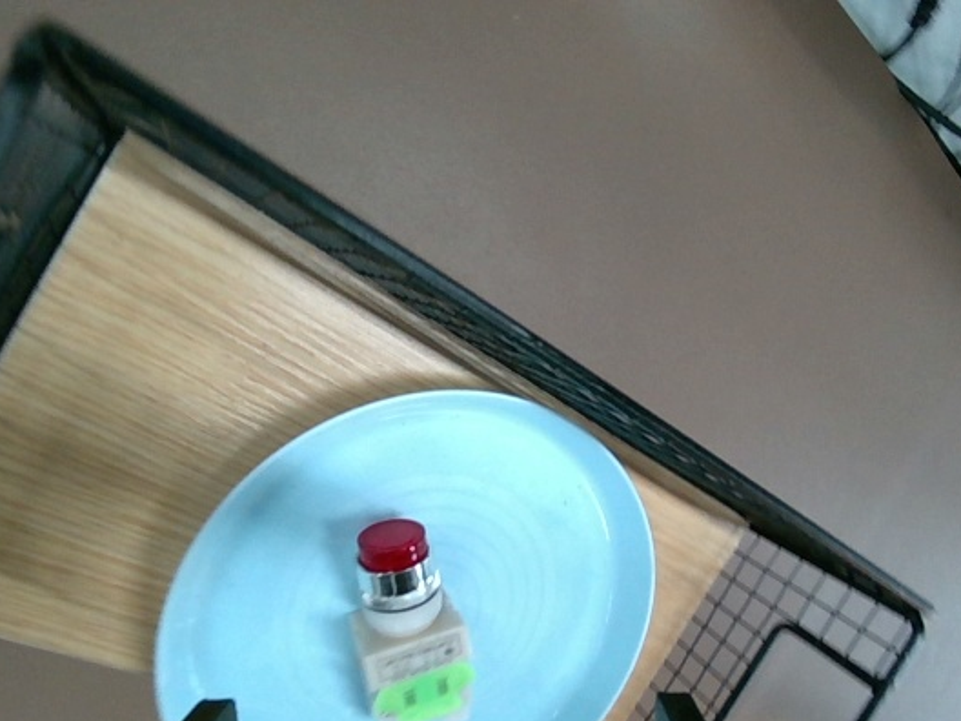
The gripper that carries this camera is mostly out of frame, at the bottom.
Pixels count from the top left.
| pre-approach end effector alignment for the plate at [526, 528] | Right by 2.2 centimetres, up by 2.0 centimetres |
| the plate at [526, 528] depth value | 27.6 centimetres |
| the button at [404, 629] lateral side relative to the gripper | Left |
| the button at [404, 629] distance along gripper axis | 7.3 centimetres |
